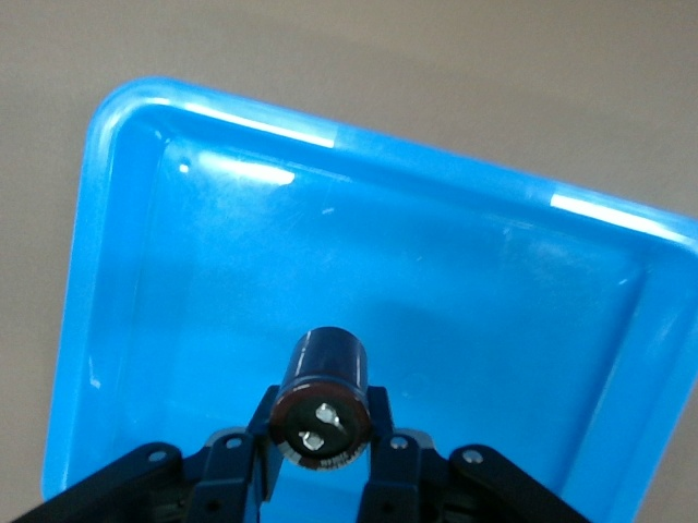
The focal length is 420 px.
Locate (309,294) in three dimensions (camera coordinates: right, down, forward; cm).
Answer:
(-2.5, 1.6, 24.5)

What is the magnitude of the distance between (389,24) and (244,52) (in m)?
0.078

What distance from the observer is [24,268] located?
243 mm

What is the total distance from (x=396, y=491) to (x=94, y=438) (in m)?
0.232

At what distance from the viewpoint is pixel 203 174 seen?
232mm

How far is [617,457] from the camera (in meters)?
0.242

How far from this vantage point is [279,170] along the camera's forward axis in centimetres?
23.2

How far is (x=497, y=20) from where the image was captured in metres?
0.219

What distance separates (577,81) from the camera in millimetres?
225

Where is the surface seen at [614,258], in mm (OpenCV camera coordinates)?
(150, -4, 241)

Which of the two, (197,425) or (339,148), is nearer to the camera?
(339,148)

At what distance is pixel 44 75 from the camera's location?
0.733 ft

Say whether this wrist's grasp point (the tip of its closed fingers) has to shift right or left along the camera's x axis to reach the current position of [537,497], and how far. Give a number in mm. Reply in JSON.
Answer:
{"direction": "right", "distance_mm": 52}

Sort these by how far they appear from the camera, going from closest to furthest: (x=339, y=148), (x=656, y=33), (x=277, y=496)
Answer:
(x=339, y=148), (x=656, y=33), (x=277, y=496)

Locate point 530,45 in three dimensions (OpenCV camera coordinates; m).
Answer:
(0.094, -0.117, 0.222)

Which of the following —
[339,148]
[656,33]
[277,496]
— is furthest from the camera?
[277,496]

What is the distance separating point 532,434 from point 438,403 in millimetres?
63

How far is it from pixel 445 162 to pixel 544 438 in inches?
7.30

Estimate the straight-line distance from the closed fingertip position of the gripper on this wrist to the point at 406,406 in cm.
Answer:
10.6

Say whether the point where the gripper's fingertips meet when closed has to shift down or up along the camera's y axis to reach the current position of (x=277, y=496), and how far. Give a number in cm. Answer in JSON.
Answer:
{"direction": "down", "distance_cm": 8.5}

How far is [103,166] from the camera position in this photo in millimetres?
202

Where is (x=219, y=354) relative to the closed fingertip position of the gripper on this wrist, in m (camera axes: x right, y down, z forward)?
(-0.069, -0.009, 0.087)

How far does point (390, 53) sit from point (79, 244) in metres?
0.187

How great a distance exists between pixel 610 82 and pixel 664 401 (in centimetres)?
17.6

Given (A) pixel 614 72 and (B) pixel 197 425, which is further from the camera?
(B) pixel 197 425

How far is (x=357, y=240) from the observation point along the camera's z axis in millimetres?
239

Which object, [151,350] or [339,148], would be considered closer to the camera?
[339,148]
